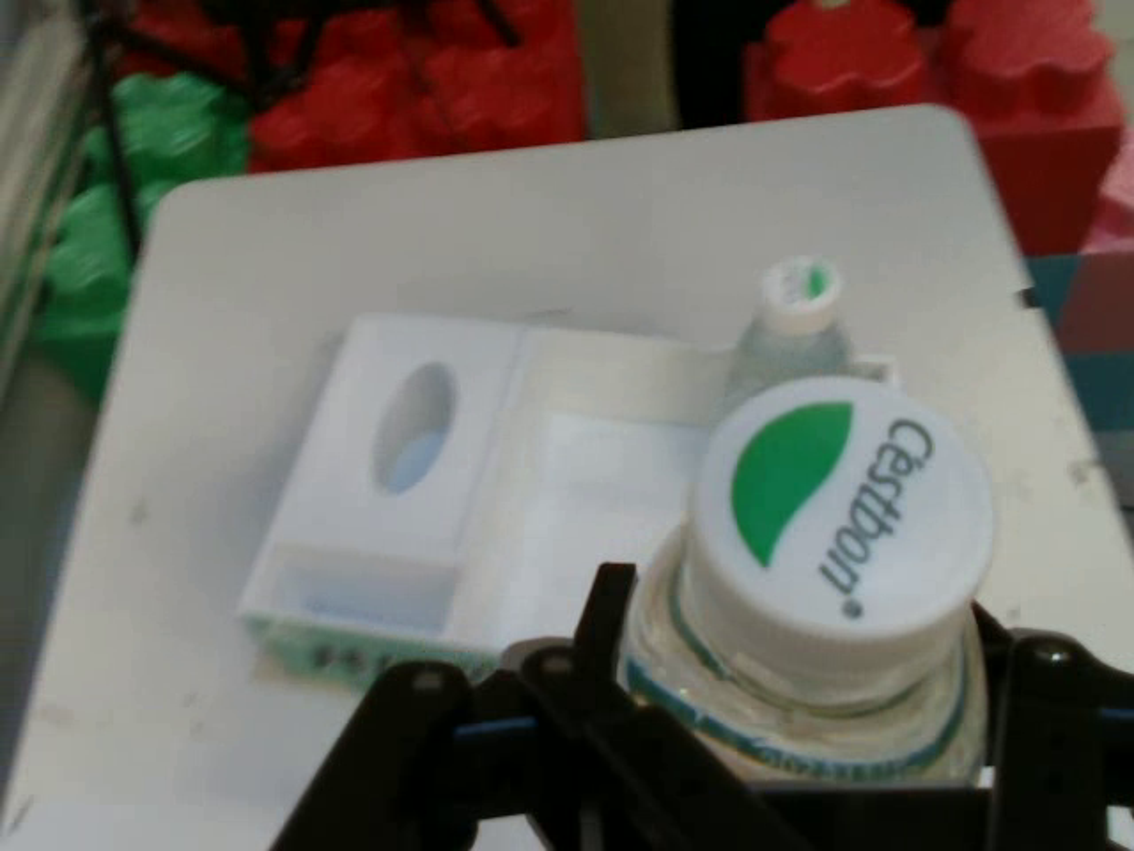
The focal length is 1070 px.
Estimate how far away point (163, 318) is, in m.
0.75
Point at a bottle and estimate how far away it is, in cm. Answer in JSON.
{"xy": [801, 624], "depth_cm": 11.8}
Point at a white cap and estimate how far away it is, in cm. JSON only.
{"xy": [840, 550], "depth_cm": 12.1}
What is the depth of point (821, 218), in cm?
73.2
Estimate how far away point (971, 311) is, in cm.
67.0
